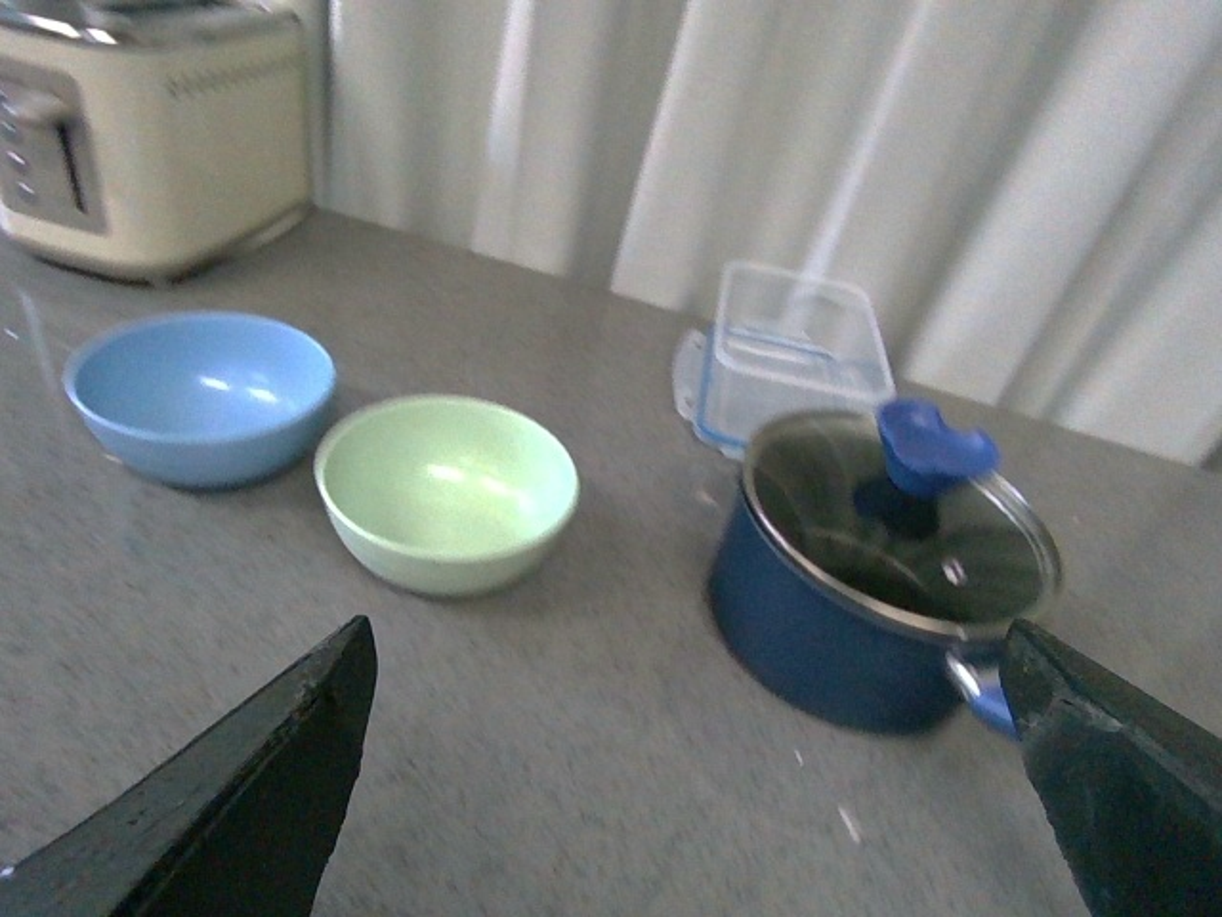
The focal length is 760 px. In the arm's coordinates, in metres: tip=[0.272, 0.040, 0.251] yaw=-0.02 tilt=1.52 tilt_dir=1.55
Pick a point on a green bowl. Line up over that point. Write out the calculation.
Green bowl: pixel (445, 490)
Spot straight below the gripper: below the image
Offset right in the image ~ -0.077 m
Offset up in the image ~ 0.301 m
Image right, in the arm's axes = (cos(yaw), sin(yaw)) = (cos(-0.02), sin(-0.02)) = (1.000, -0.020)
Image up, in the arm's axes = (-sin(yaw), cos(yaw)) = (0.020, 1.000)
Move = offset right * image right + offset up * image up = -0.077 * (1.000, -0.020) + 0.301 * (0.020, 1.000) = (-0.071, 0.303) m
Goal = tip + move = (0.272, 0.040) + (-0.071, 0.303) = (0.201, 0.343) m
Distance to move = sqrt((-0.071)**2 + 0.303**2) = 0.311 m
Lined up before the move (within 0.02 m)? 0.311 >= 0.02, so no
